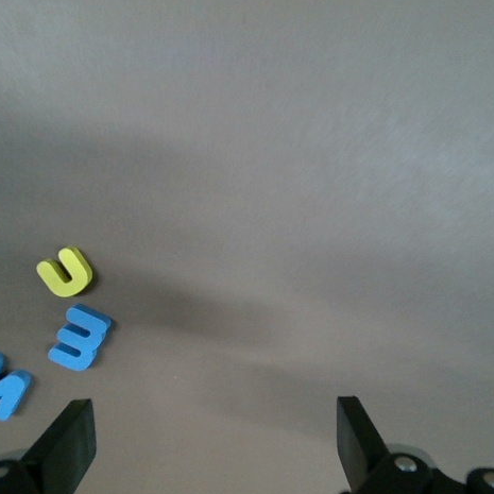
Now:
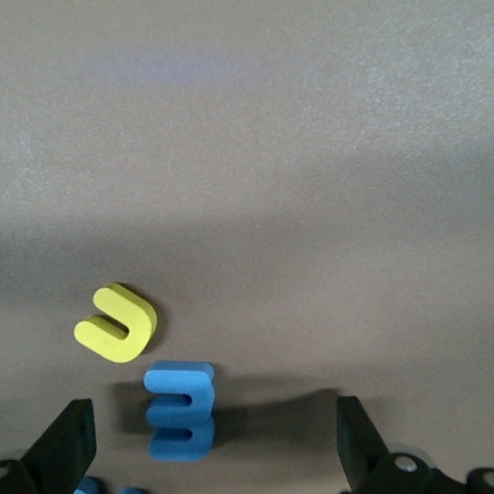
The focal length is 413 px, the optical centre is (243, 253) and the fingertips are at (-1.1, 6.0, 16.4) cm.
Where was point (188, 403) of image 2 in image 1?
[86, 335]
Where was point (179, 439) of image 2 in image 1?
[71, 354]
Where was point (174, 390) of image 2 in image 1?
[82, 325]
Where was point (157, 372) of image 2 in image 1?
[76, 310]
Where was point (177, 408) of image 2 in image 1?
[78, 336]
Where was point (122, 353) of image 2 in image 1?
[61, 290]
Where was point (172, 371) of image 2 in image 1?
[86, 313]
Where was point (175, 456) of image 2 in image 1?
[64, 362]
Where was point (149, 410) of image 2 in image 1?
[60, 330]
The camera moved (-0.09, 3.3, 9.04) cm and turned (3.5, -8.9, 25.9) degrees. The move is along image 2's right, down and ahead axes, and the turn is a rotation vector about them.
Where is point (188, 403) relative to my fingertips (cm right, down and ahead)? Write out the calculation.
Same point in image 1: (86, 335)
Lens distortion: small, but the shift is too small to rely on once the turn is undone
Estimated depth ≈ 15.1 cm
Right of the camera = (x - centre x) * depth / focal length = (188 - 243) * 15.1 / 413 = -2.0 cm
Down from the camera = (y - centre y) * depth / focal length = (403 - 253) * 15.1 / 413 = 5.5 cm
From the fingertips = (right, down, depth) - fingertips = (-2.0, 5.5, 15.1) - (-1.1, 6.0, 16.4) = (-0.9, -0.5, -1.3) cm
Between the fingers? yes
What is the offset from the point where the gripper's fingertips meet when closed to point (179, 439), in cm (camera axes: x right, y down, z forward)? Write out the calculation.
Same point in image 1: (71, 354)
Lens distortion: small
Corrected for the turn = (71, 354) rotated by (-3.5, 8.9, -25.9) degrees = (202, 426)
Shift in x = 202 - 179 = 23 px
Pixels from centre = 202 - 243 = -41 px
Depth = (focal length * move right - pixels from centre * move ahead) / shift = (413 * (-0.09) - (-41) * 9.04) / 23 = (-37.17 - (-370.64)) / 23 = 333.47 / 23 = 14.5 cm
Right of the camera = (x - centre x) * depth / focal length = (179 - 243) * 14.5 / 413 = -2.2 cm
Down from the camera = (y - centre y) * depth / focal length = (439 - 253) * 14.5 / 413 = 6.5 cm
From the fingertips = (right, down, depth) - fingertips = (-2.2, 6.5, 14.5) - (-1.1, 6.0, 16.4) = (-1.1, 0.5, -1.9) cm
Between the fingers? yes
